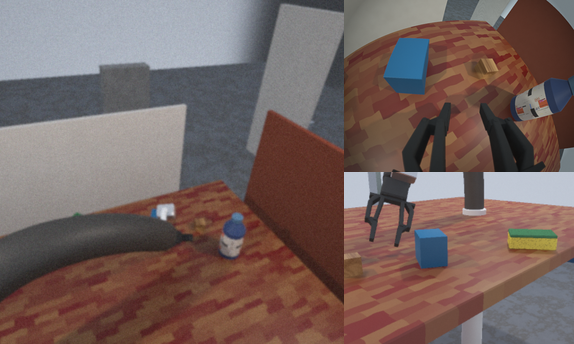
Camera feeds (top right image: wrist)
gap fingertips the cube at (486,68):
8 cm
